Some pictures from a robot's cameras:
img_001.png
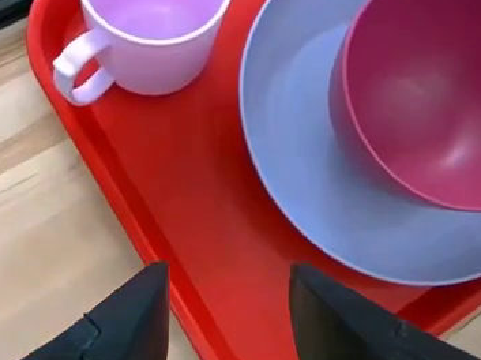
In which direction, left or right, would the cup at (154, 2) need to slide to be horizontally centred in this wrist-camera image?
right
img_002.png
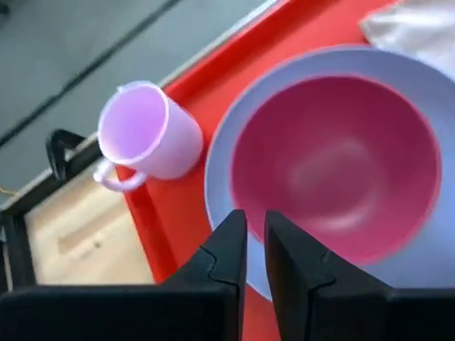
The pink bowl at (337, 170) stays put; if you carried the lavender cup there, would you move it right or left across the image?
right
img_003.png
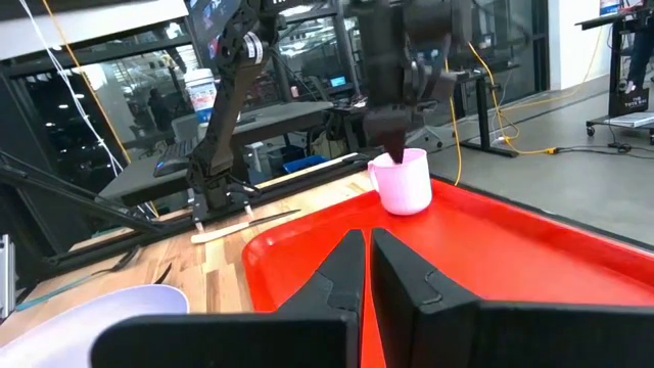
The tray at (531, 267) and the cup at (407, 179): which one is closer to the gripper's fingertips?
the tray
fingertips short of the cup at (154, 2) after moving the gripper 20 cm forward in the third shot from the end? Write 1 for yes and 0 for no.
1
